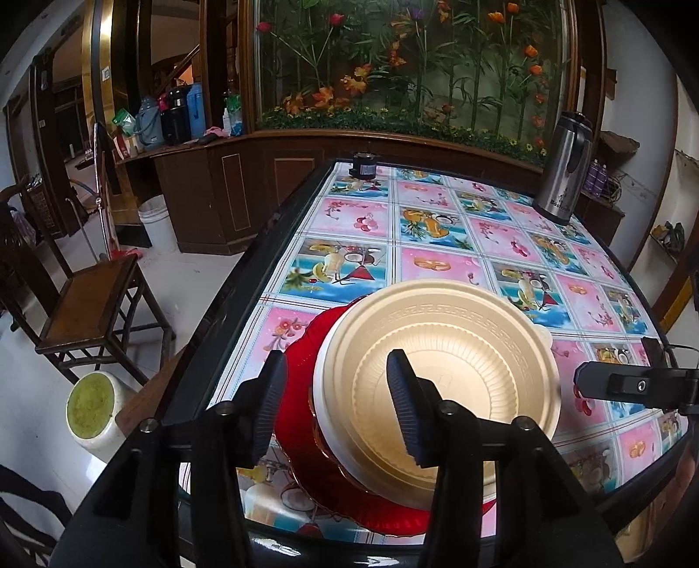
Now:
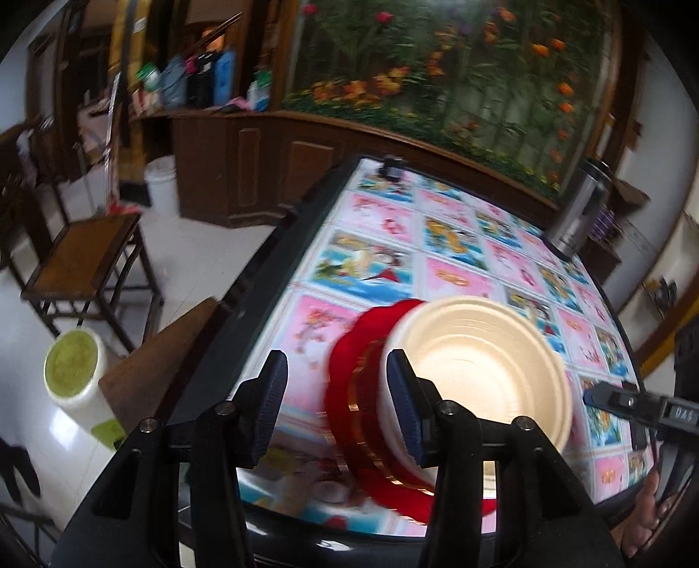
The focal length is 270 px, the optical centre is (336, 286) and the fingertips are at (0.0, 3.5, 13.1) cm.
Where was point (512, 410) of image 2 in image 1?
[495, 400]
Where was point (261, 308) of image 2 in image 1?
[232, 326]
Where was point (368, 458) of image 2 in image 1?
[336, 466]
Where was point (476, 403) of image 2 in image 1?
[453, 394]
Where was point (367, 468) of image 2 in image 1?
[335, 475]
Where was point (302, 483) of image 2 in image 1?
[273, 492]
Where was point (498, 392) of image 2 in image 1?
[479, 381]
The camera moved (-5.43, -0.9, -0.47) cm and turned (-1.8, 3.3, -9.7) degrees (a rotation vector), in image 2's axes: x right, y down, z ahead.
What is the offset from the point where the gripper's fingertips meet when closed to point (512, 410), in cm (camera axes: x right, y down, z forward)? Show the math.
Same point in image 1: (495, 400)
Lens distortion: too large to triangulate
Depth by eye: about 16.4 cm
Right of the camera: about 14.0 cm
Down from the camera: about 9.8 cm
Offset = (right, down, depth) - fingertips = (14.0, 9.8, 16.4) - (0.0, 3.5, 13.1) = (14.0, 6.3, 3.3) cm
Between the fingers? no
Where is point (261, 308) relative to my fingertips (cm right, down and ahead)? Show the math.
Same point in image 1: (232, 326)
Lens distortion: too large to triangulate
Depth by eye: about 27.1 cm
Right of the camera: about -7.8 cm
Down from the camera: about 2.3 cm
Offset = (right, down, depth) - fingertips = (-7.8, 2.3, 27.1) - (0.0, 3.5, 13.1) = (-7.8, -1.2, 14.0) cm
Between the fingers? no
